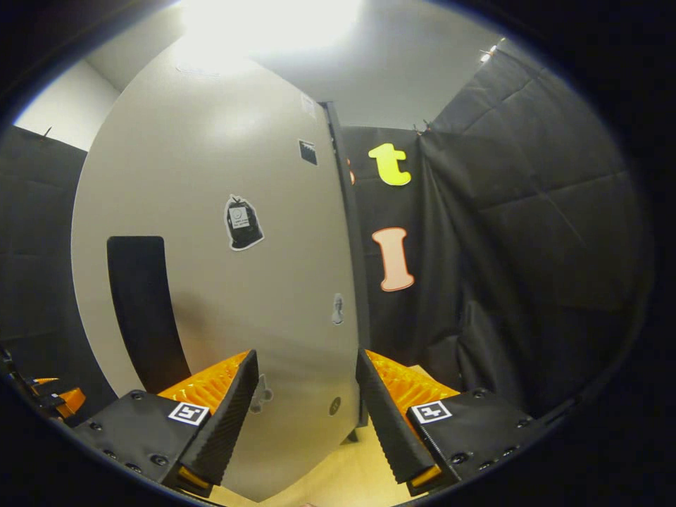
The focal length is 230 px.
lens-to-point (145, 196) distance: 10.5 cm
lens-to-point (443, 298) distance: 98.3 cm
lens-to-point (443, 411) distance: 6.3 cm
